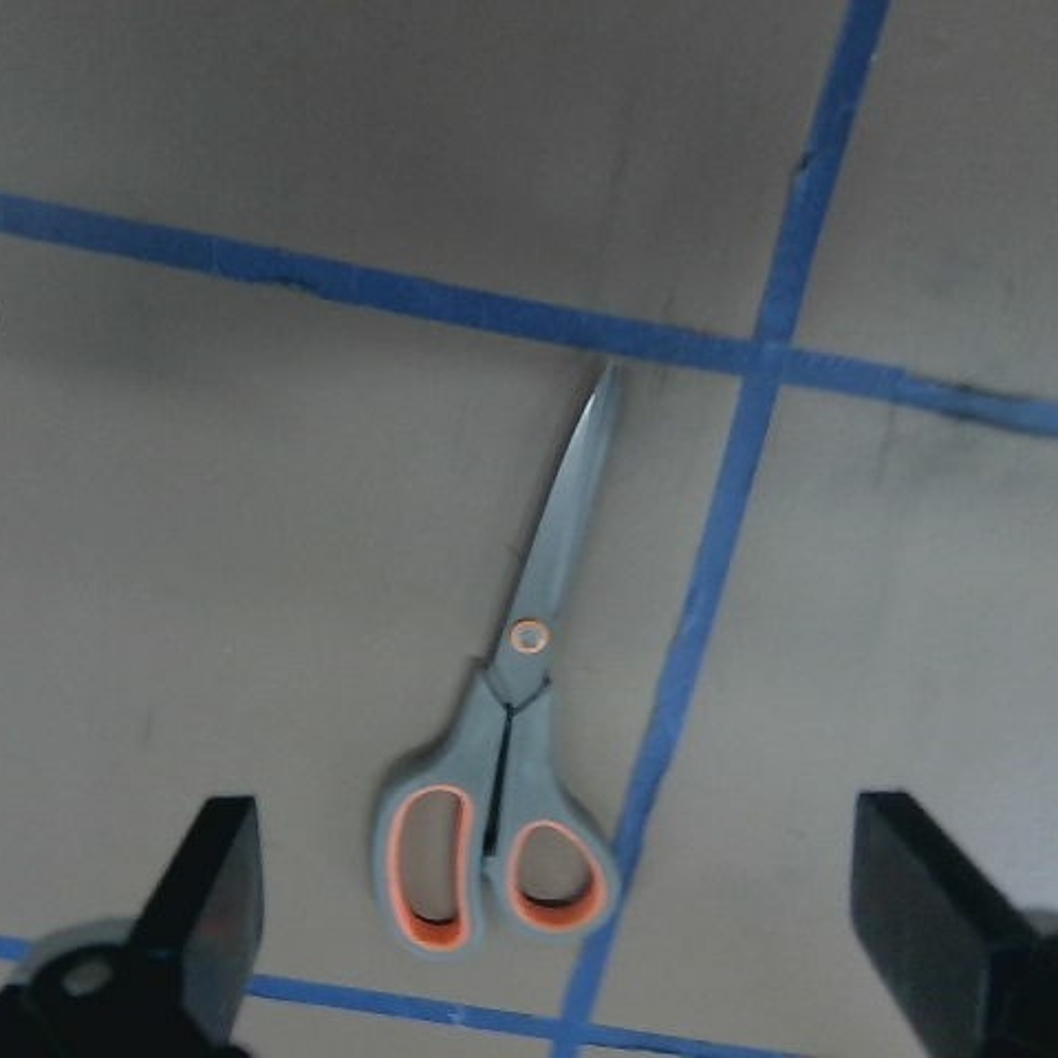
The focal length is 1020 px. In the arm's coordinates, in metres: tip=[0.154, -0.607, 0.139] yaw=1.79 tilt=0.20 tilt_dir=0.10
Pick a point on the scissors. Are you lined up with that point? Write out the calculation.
Scissors: at (492, 765)
Spot straight below the gripper: (525, 592)
Offset right in the image ≈ -0.009 m
Offset up in the image ≈ -0.054 m
Image right, in the arm's axes = (cos(yaw), sin(yaw)) = (cos(1.79), sin(1.79)) = (-0.217, 0.976)
Image up, in the arm's axes = (-sin(yaw), cos(yaw)) = (-0.976, -0.217)
Move = offset right × image right + offset up × image up = -0.009 × (-0.217, 0.976) + (-0.054) × (-0.976, -0.217) = (0.055, 0.003) m
Target = tip + move = (0.154, -0.607) + (0.055, 0.003) = (0.209, -0.604) m
Length of the move = √(0.055² + 0.003²) = 0.055 m
Lined up (within 0.02 m)? 0.055 ≥ 0.02, so no
